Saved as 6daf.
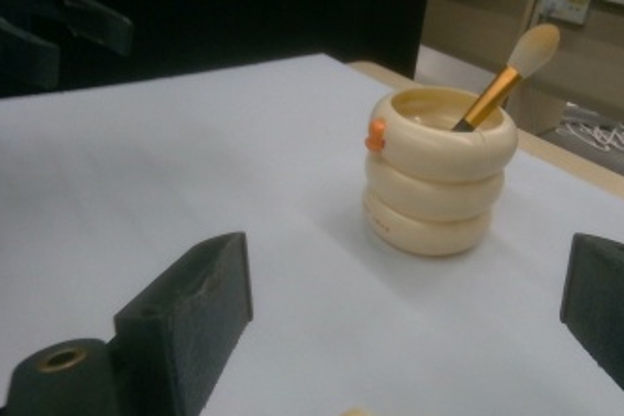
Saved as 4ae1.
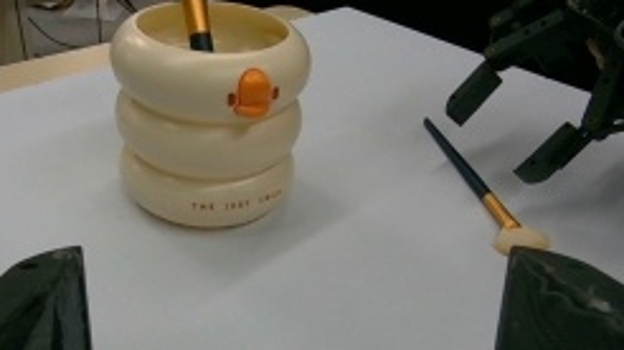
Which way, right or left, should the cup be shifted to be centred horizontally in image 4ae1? right
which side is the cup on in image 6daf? right
